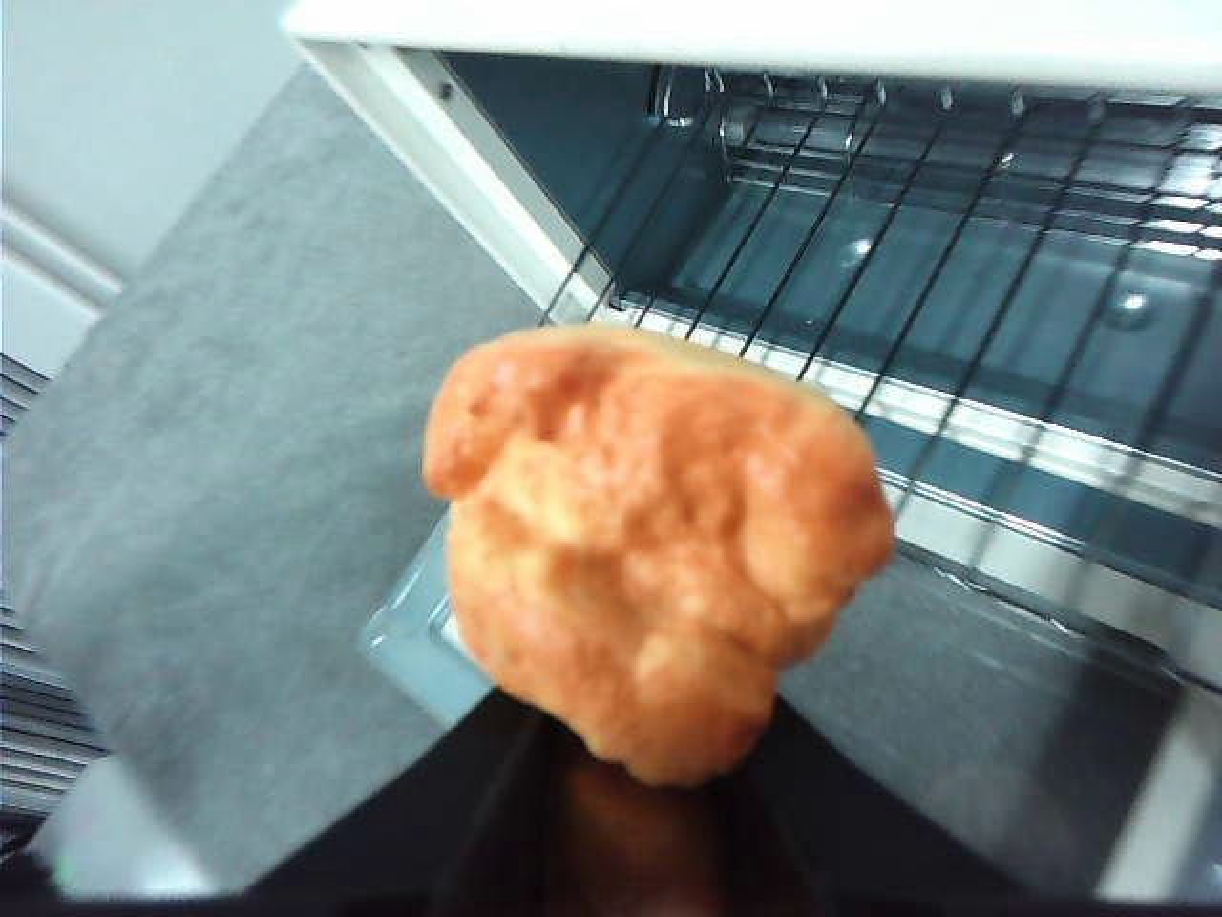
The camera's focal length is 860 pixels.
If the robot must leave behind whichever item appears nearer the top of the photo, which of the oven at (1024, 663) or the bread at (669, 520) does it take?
the oven

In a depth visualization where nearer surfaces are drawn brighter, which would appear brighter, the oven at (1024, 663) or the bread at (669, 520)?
the bread

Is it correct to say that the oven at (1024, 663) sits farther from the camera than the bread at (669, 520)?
yes

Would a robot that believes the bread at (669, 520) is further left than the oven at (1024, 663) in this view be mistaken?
no

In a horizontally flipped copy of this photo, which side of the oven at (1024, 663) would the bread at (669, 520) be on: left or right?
right

